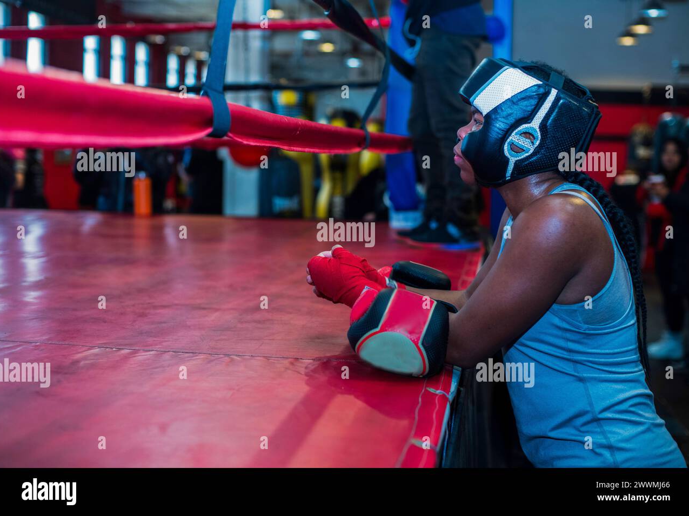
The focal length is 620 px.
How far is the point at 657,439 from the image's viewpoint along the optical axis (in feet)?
3.35

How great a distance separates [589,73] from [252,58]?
530cm

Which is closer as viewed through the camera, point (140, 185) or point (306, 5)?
point (140, 185)

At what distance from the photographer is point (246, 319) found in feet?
4.78

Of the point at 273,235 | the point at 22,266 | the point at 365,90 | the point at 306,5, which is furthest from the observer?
the point at 365,90

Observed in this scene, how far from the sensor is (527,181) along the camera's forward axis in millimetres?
1091

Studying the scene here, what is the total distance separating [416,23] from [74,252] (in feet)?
5.58

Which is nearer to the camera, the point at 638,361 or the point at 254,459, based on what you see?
the point at 254,459

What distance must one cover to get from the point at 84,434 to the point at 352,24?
161 centimetres

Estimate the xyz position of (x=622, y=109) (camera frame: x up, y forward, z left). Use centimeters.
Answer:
(223, 932, -416)

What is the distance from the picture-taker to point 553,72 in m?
1.06

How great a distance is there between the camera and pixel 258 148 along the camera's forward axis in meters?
5.00

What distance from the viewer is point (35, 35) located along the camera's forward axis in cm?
306

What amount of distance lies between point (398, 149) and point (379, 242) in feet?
1.55

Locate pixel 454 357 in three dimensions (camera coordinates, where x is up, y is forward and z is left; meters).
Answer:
(-0.17, 1.05, -0.19)

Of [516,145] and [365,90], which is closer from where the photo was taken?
[516,145]

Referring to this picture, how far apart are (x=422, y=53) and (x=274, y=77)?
13.3m

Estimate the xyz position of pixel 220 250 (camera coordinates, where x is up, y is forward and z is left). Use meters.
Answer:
(0.03, 2.60, 0.52)

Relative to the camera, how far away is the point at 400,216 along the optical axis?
145 inches

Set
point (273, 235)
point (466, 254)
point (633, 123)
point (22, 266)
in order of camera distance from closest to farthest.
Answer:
point (22, 266) → point (466, 254) → point (273, 235) → point (633, 123)

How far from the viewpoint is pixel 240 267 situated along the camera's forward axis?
7.22 feet

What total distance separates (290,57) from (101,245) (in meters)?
15.7

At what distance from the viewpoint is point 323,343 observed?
1274 millimetres
